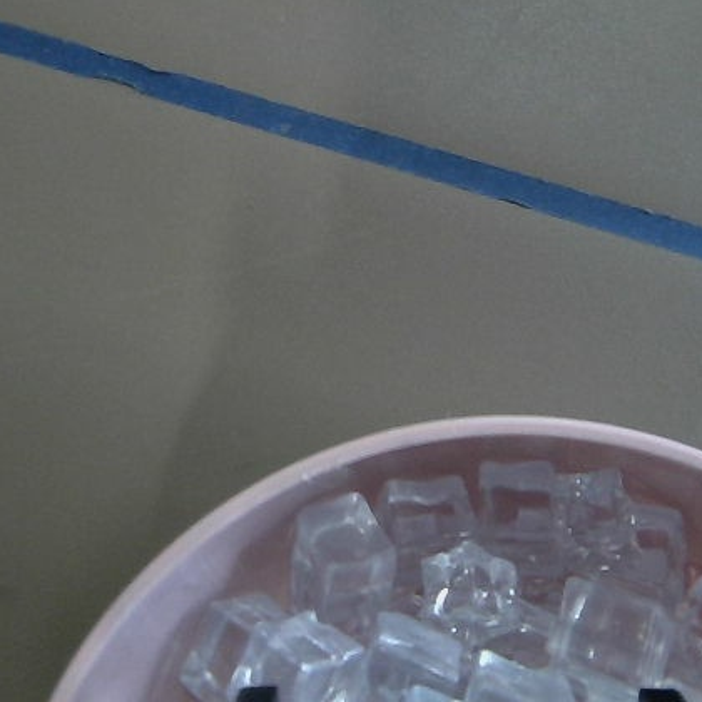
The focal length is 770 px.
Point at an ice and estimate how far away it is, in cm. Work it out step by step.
Pixel: (341, 555)
Edges: (340, 626), (348, 493)
Apparent size = sqrt((348 - 340)**2 + (626 - 493)**2) = 133 px
True size ~ 3.3 cm
Distance = focal length * true size / apparent size = 770 * 3.3 / 133 = 19.1 cm
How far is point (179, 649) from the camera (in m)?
0.198
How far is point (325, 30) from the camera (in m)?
0.248
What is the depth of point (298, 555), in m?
0.204
